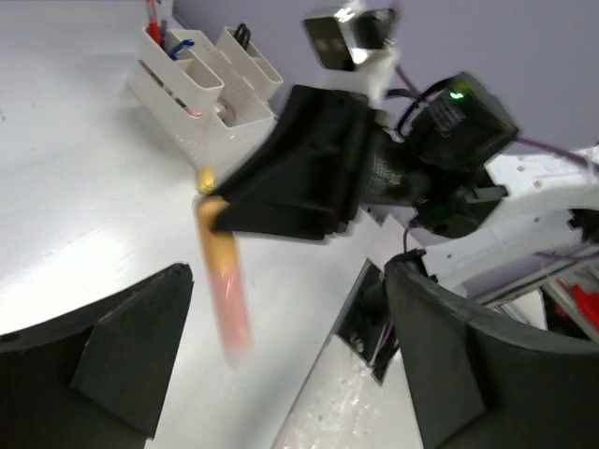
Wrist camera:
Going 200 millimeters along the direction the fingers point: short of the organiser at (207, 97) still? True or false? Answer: True.
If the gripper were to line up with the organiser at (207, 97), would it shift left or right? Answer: Pretty sure it's left.
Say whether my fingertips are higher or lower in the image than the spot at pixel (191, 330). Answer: In the image, the fingertips appear higher than the spot at pixel (191, 330).
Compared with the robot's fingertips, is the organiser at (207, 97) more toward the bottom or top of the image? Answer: The organiser at (207, 97) is nearer the top of the image than the robot's fingertips.
